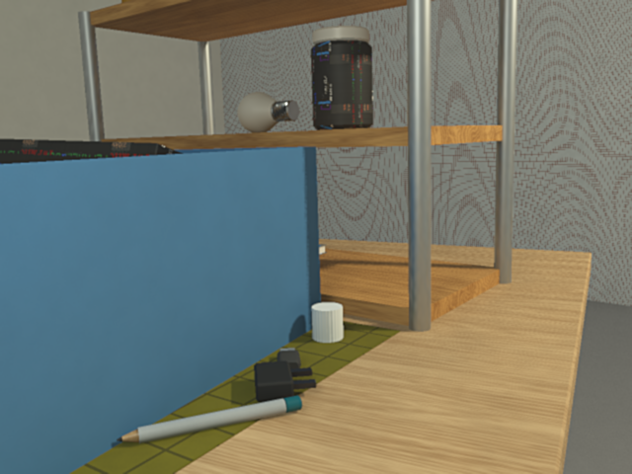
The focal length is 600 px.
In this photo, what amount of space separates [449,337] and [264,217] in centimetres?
19.8

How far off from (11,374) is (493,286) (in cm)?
53.9

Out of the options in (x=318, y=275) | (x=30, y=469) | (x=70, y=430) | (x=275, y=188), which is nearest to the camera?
(x=30, y=469)

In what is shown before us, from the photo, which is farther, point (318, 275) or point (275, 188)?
point (318, 275)

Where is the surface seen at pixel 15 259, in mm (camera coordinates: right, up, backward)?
(-148, -11, -293)

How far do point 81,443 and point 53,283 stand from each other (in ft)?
0.309

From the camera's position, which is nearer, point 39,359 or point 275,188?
point 39,359

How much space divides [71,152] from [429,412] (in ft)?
1.081

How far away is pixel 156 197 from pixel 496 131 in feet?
1.417

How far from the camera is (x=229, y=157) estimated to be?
43.9 centimetres

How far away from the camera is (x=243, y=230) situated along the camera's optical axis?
45.8 centimetres

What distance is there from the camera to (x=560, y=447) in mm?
342

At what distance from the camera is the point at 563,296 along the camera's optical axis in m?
0.648

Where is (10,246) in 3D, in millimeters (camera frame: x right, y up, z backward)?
(-149, -5, -291)

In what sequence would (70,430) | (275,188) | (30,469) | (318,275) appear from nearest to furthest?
(30,469) → (70,430) → (275,188) → (318,275)

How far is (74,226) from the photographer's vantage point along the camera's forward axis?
32.3 centimetres

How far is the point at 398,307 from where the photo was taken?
1.868 ft

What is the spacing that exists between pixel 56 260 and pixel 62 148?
188 millimetres

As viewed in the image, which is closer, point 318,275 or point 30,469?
point 30,469

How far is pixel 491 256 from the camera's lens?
34.29 inches

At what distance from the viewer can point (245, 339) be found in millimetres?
468

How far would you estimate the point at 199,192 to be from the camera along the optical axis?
1.350ft

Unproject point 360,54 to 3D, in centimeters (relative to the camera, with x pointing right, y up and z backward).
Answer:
(5.0, 20.2, -66.1)
